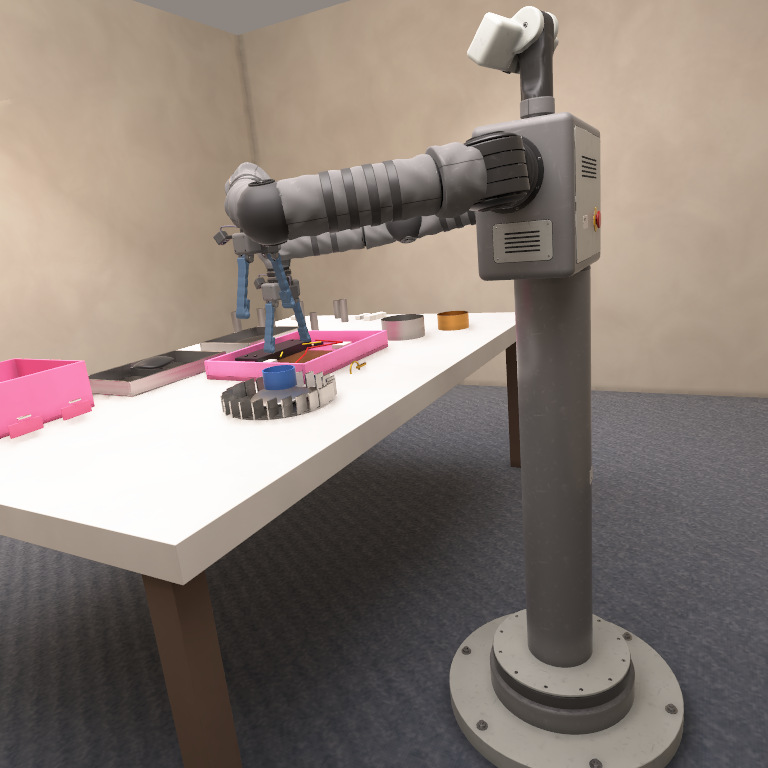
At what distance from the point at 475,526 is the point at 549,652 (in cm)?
94.5

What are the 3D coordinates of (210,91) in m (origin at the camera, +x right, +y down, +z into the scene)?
(-1.213, -2.045, 4.191)

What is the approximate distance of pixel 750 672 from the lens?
1.48 m

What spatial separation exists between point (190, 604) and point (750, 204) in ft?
11.36

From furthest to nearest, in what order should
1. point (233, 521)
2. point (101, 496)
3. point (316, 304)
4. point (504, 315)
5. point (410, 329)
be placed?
point (316, 304) → point (504, 315) → point (410, 329) → point (101, 496) → point (233, 521)

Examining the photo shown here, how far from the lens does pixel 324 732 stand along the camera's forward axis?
142.8cm

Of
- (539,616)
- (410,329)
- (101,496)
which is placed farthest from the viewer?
(410,329)

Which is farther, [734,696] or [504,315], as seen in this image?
[504,315]

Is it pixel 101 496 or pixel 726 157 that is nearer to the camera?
pixel 101 496

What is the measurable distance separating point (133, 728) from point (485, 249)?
4.681 ft

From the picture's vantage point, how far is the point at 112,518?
100.1 centimetres

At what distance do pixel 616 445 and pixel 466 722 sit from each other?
6.304ft

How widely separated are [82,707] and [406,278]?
3.29 m

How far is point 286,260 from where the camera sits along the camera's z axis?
152.7 cm

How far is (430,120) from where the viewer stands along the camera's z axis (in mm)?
3907

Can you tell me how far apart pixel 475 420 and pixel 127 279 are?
227.2cm

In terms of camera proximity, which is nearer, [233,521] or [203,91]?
[233,521]

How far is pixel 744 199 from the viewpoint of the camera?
127.09 inches

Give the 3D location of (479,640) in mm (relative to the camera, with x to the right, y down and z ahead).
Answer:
(258, 693, 1620)

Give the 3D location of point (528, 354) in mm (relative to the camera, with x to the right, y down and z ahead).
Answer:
(293, -60, 1214)

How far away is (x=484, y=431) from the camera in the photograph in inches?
131.01

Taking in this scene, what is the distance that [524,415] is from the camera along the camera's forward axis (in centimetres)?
126.5

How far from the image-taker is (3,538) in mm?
2595
